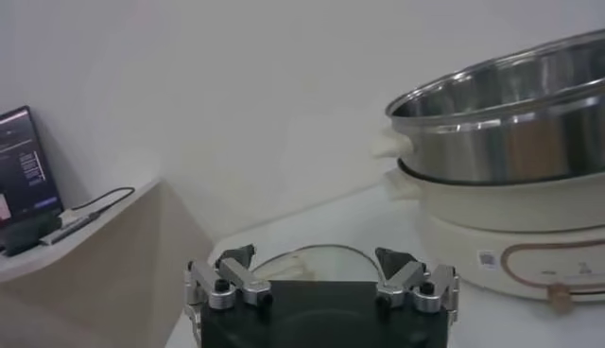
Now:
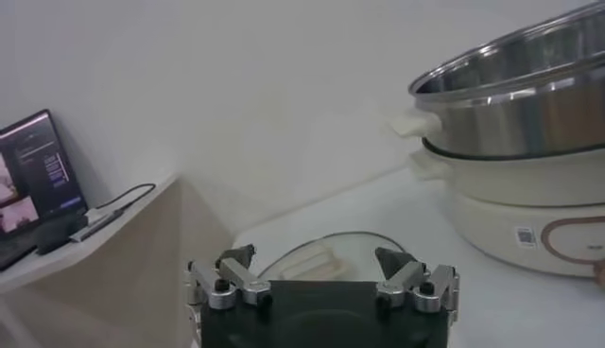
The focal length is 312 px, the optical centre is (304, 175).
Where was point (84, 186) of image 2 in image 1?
[61, 187]
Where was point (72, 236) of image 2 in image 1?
[42, 239]
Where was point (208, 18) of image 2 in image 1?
[198, 26]
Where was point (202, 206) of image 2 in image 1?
[182, 212]
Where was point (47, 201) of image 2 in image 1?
[21, 200]
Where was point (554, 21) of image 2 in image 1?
[522, 54]
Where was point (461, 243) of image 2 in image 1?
[431, 261]
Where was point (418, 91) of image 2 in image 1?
[394, 113]
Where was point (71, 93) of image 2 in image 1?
[53, 91]
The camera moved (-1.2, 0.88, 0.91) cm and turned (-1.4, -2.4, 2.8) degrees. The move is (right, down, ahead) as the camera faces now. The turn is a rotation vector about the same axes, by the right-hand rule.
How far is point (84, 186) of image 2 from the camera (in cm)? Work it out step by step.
In image 1: (61, 187)
Lens distortion: small
Corrected for the turn = (61, 187) rotated by (1.4, 2.4, -2.8) degrees = (82, 190)
Parallax in y = 190 - 186 = 4 px, too small to triangulate
Depth ≈ 77.5 cm
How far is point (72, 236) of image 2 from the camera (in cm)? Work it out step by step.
In image 1: (42, 239)
Lens distortion: small
Corrected for the turn = (42, 239) rotated by (1.4, 2.4, -2.8) degrees = (68, 241)
Parallax in y = 241 - 236 = 5 px, too small to triangulate
Depth ≈ 48.2 cm
